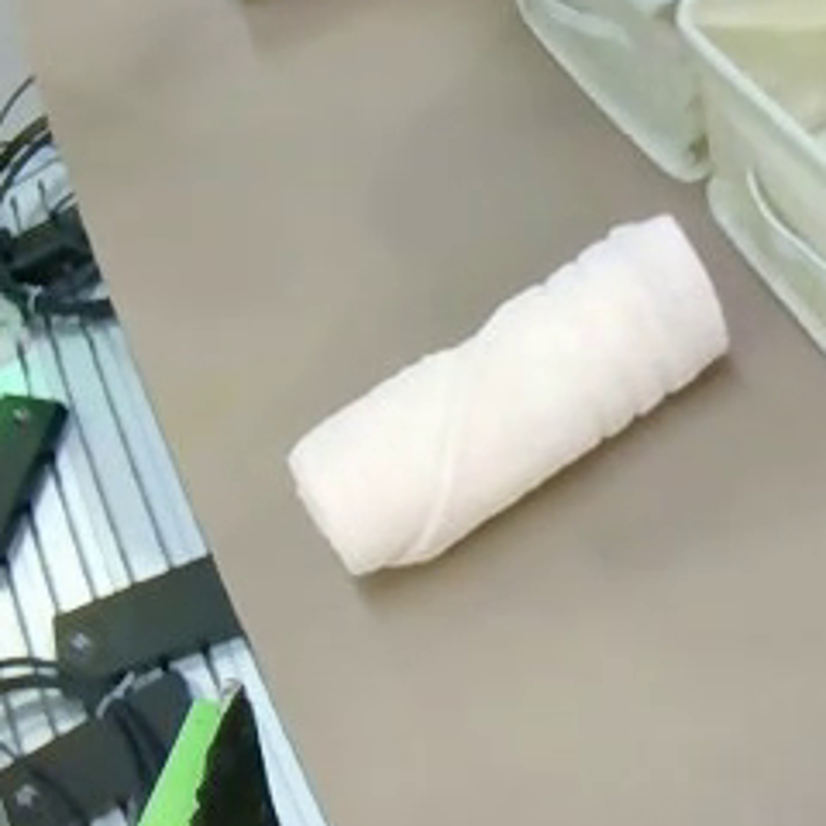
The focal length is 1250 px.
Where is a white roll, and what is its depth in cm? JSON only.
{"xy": [421, 459], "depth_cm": 56.1}
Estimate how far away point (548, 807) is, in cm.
53.3
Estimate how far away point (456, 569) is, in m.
0.60
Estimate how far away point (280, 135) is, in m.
0.80
